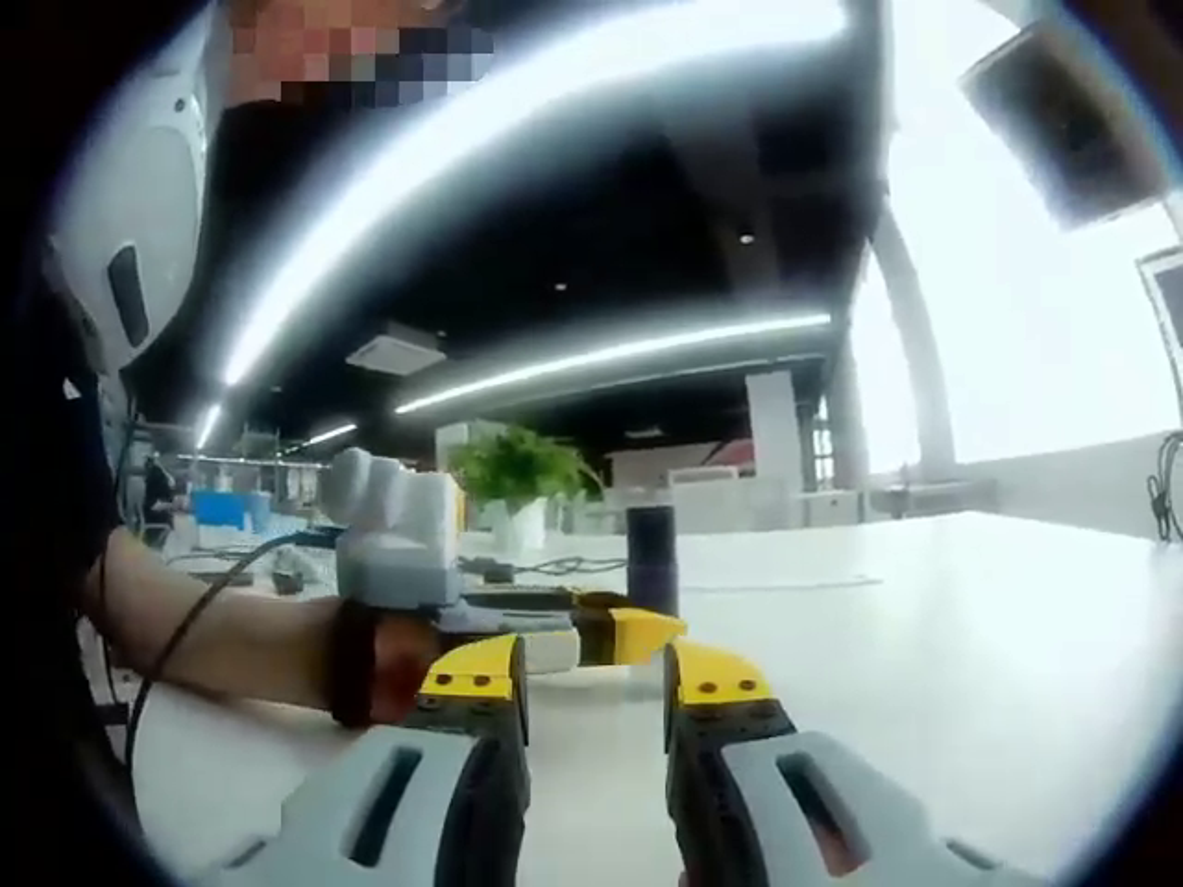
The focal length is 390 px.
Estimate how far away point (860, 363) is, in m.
3.19
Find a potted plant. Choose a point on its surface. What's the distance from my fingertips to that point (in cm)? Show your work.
Where the fingertips would meet: at (642, 614), depth ≈ 12.8 cm
Potted plant: at (511, 470), depth ≈ 88.8 cm
Ahead = object depth − fingertip depth = 88.8 − 12.8 = 76.0 cm
Right of the fingertips ≈ -23.9 cm
Down from the fingertips ≈ -1.8 cm
Straight-line distance = √(ahead² + right² + down²) = √(76.0² + (-23.9)² + (-1.8)²) = 79.7 cm
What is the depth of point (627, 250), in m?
2.67
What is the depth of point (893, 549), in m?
0.52
